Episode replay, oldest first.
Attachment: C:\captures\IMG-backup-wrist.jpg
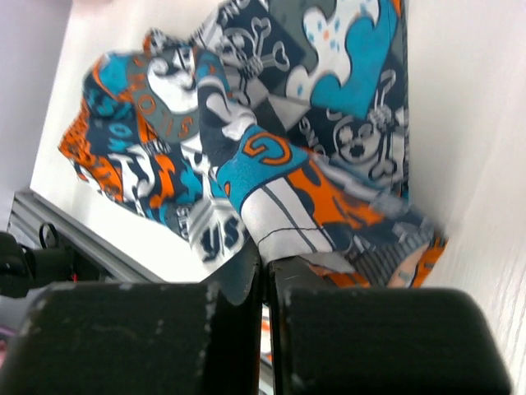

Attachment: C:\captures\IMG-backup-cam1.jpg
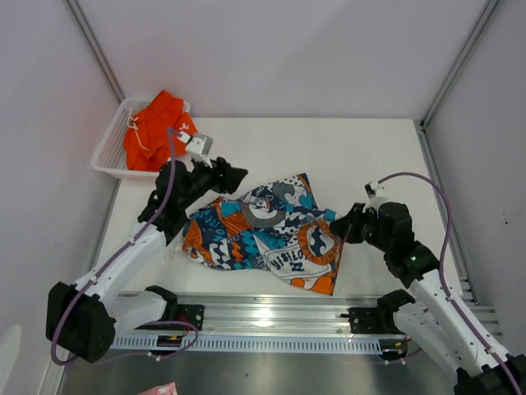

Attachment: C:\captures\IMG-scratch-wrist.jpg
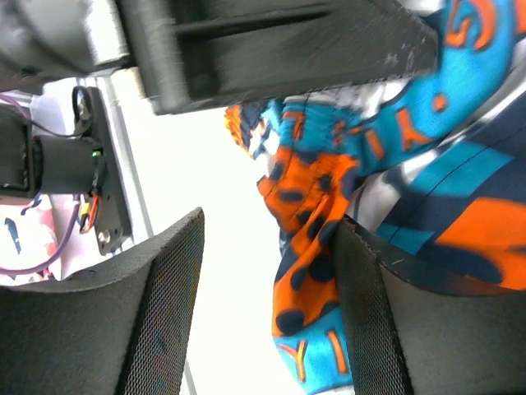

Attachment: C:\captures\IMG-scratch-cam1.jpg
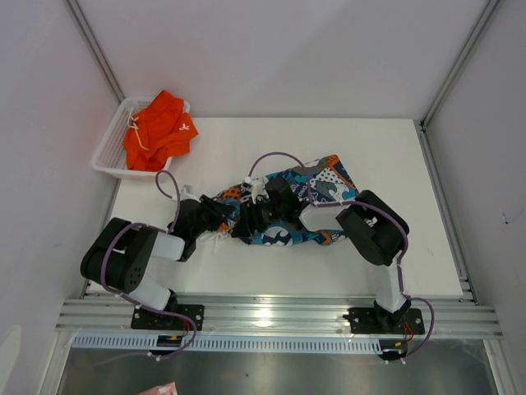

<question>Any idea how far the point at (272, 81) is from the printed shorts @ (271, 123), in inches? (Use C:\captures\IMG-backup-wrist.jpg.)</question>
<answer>1.8 inches</answer>
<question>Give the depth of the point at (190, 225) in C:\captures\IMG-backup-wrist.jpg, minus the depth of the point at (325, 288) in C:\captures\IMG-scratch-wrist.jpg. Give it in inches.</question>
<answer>8.3 inches</answer>
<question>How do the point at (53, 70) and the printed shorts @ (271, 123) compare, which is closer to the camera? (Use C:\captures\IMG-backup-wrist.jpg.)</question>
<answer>the printed shorts @ (271, 123)</answer>
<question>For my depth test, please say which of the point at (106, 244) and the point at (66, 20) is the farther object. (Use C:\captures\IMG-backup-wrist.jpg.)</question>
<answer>the point at (66, 20)</answer>
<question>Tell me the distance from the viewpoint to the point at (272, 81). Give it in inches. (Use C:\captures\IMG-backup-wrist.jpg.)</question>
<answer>13.3 inches</answer>
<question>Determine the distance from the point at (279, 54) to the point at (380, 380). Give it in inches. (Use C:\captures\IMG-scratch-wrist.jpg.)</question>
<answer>3.9 inches</answer>
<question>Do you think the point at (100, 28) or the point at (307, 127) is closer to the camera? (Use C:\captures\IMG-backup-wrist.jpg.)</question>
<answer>the point at (307, 127)</answer>
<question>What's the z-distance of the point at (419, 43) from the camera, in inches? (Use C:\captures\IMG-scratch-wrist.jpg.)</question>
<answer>4.2 inches</answer>
